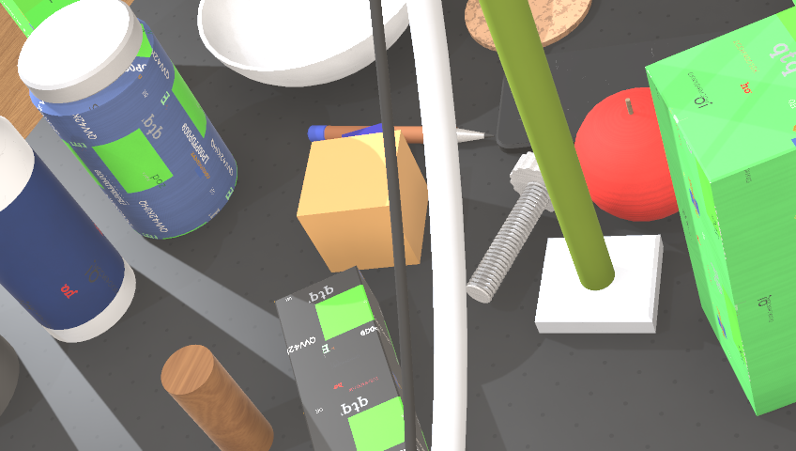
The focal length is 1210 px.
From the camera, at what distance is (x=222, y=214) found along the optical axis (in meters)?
0.79

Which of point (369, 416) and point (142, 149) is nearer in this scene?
point (369, 416)

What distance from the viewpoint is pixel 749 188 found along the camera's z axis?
45.7cm

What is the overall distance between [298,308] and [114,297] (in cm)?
14.8

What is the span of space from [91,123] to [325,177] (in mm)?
138

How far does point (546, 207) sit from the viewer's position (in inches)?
27.46

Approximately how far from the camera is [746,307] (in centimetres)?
51.3

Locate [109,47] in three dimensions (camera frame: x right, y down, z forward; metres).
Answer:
(-0.163, -0.100, 0.685)

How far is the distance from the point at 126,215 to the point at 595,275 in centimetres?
31.3

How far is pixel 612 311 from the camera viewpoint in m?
0.63

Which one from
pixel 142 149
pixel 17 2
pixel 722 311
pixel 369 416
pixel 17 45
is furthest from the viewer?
pixel 17 45

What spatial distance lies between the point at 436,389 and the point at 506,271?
0.25 metres

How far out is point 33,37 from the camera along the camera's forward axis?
71.6 centimetres

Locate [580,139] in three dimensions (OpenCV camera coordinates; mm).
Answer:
(98, -46, 651)

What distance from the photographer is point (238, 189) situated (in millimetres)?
794

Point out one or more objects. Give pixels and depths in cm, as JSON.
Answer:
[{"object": "cube", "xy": [360, 202], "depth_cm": 67.4}, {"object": "cylinder", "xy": [215, 400], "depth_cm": 61.4}]

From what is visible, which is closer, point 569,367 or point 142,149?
point 569,367

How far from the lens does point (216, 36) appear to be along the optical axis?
83.8cm
